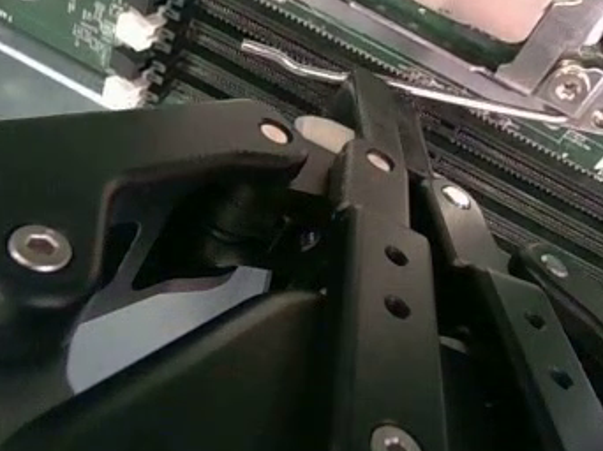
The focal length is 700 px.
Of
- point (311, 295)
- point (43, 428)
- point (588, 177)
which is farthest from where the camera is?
point (588, 177)

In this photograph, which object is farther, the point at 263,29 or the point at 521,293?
the point at 263,29

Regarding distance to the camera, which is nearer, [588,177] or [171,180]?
[171,180]

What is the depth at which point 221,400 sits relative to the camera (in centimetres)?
7.4

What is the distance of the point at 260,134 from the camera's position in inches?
4.43

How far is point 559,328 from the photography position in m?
0.099

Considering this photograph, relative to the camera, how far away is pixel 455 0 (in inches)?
5.61

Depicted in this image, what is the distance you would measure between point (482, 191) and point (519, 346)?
0.313 feet

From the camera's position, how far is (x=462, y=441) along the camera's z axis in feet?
0.270

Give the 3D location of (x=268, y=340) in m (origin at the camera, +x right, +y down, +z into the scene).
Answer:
(-0.004, 0.013, 0.083)

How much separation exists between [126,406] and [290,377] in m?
0.019

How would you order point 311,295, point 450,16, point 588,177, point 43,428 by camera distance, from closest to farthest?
point 43,428 < point 311,295 < point 450,16 < point 588,177

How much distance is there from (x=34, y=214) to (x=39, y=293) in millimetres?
11

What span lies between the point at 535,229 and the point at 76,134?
13.0 centimetres

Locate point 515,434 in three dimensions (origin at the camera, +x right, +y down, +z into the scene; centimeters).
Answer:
(2.5, 2.4, 8.3)

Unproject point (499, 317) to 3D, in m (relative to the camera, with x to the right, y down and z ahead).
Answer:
(0.027, 0.012, 0.096)

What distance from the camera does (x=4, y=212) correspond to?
0.076m

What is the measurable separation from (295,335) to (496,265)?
0.144 feet

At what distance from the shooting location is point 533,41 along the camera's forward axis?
143mm

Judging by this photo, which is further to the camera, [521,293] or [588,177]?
[588,177]

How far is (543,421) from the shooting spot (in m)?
0.080

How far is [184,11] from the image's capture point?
165 mm

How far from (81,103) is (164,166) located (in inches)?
4.46
